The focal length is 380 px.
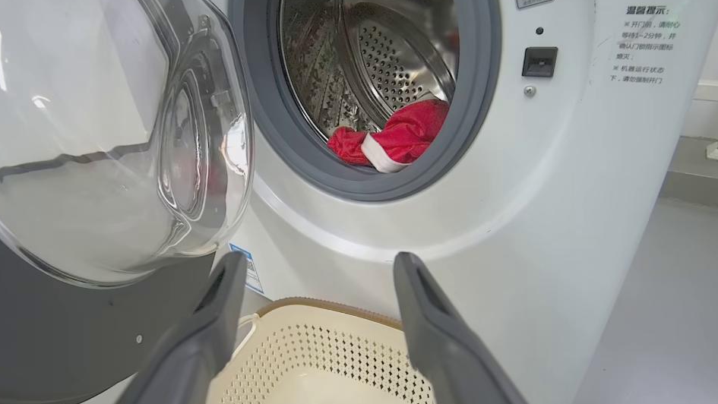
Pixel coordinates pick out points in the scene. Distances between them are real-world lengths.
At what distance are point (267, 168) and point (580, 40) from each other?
0.408m

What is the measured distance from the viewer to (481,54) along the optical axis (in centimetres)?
33.4

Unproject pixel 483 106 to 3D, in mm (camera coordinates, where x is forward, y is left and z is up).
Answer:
(356, -108, 84)

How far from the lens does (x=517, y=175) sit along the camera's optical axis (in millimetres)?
360

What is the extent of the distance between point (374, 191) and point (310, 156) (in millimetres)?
125

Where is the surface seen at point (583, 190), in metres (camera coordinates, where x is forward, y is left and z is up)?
(0.320, -0.175, 0.008)

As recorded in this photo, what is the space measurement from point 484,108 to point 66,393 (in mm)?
409

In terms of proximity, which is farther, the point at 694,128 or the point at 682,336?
the point at 694,128

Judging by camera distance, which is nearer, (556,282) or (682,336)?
(556,282)

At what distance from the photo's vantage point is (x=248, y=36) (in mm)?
480

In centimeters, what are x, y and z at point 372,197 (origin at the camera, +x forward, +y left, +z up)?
(47.1, -1.5, 0.5)

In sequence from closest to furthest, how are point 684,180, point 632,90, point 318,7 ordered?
point 632,90, point 318,7, point 684,180

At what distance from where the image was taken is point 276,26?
0.529 m

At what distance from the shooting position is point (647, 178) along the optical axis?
0.293 meters

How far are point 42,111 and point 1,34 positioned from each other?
0.045m

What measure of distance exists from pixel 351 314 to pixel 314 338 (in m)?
0.090

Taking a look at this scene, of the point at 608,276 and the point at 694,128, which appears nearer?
the point at 608,276

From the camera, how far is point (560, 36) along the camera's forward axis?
301 millimetres

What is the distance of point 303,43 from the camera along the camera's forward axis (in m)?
0.736

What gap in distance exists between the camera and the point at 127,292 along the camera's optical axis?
0.286 m

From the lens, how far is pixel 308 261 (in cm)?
58.4

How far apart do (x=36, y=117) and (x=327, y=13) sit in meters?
0.661

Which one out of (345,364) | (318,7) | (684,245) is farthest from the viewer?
(684,245)
